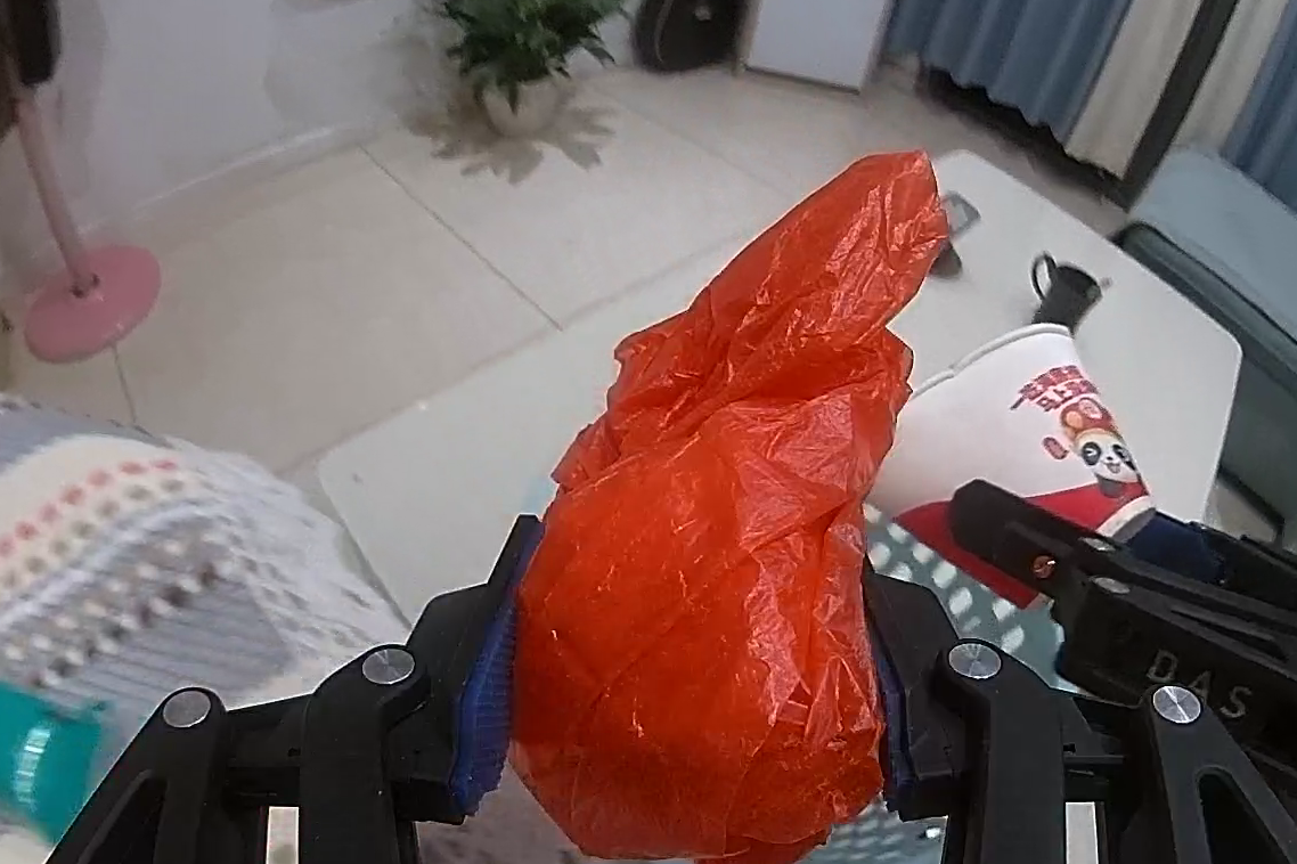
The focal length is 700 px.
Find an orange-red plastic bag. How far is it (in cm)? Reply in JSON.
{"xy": [694, 669], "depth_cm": 7.7}
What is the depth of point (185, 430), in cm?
99.3
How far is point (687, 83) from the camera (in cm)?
225.0
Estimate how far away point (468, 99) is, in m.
1.857
